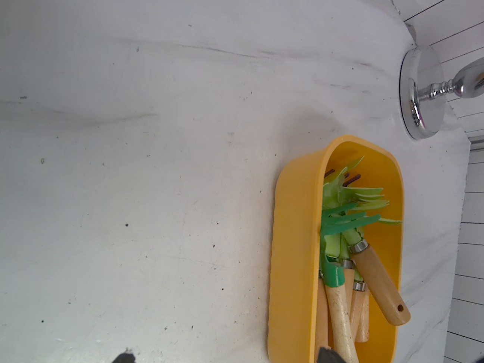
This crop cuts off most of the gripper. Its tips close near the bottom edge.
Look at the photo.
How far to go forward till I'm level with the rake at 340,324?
0.120 meters in the pointing direction.

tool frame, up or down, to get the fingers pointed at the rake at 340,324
Move down.

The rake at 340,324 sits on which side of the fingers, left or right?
Should be right.

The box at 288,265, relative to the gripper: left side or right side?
My answer: right.

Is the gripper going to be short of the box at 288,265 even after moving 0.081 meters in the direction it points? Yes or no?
yes

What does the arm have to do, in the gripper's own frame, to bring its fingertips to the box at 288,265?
Shift 0.067 meters to the right, 0.057 meters down and 0.132 meters forward.

